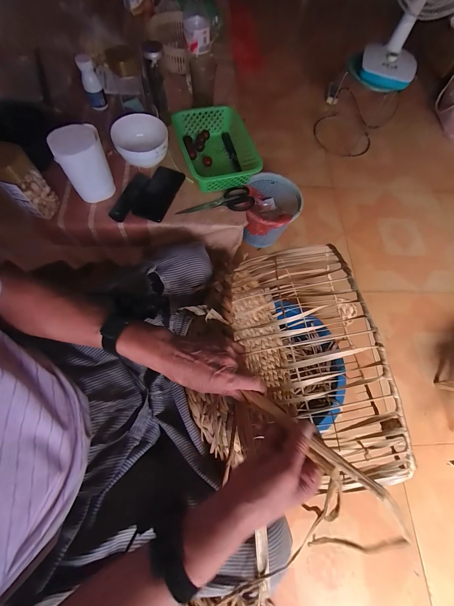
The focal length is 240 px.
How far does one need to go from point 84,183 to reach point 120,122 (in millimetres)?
215

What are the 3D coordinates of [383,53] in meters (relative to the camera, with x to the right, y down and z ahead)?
(0.661, -1.052, 1.031)

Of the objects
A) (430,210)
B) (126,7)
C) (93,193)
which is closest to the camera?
(93,193)

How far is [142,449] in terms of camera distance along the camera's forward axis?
16.92 inches

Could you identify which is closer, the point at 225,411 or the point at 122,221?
the point at 225,411

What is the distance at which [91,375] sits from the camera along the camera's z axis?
1.319ft

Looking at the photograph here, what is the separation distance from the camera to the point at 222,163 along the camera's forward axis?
70.5 centimetres

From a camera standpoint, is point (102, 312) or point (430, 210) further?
point (430, 210)

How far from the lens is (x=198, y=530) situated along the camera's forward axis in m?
0.268

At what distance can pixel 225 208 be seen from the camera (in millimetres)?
625

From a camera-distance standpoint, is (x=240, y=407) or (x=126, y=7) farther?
(x=126, y=7)

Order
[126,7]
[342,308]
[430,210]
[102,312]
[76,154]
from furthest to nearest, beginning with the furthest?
[430,210], [126,7], [342,308], [76,154], [102,312]

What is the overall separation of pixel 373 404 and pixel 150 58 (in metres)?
1.035

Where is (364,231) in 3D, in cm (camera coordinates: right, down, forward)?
(67.2, -34.9, 119.6)

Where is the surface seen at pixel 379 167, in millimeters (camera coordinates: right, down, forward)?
(815, -722, 1308)

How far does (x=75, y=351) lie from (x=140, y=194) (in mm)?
407

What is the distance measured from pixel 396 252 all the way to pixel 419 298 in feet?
0.779

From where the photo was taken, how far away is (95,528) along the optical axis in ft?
1.162

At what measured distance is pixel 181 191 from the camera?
0.629 metres

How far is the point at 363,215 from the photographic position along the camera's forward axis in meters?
1.220

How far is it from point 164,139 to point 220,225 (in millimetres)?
252

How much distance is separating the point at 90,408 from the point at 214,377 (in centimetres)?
20.2

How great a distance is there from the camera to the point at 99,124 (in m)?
0.663
